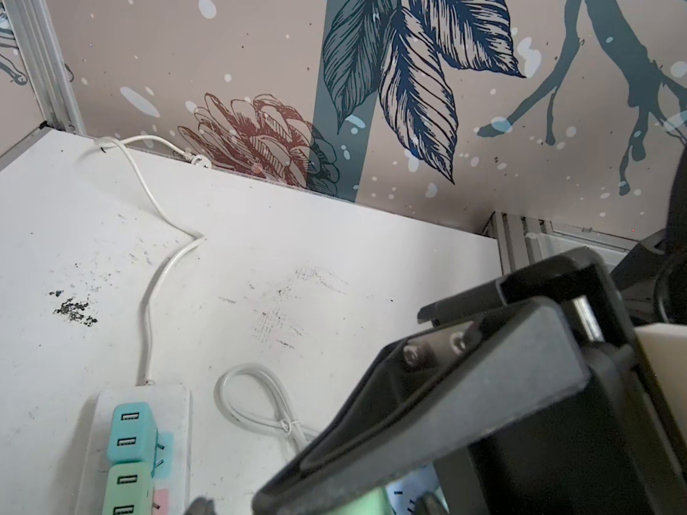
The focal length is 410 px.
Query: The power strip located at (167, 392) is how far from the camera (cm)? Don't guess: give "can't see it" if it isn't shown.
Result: 34.8 centimeters
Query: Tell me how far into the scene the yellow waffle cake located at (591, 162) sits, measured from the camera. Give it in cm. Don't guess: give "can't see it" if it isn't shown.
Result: can't see it
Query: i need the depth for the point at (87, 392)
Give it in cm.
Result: 36.3 centimeters
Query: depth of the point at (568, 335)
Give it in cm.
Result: 9.9 centimeters
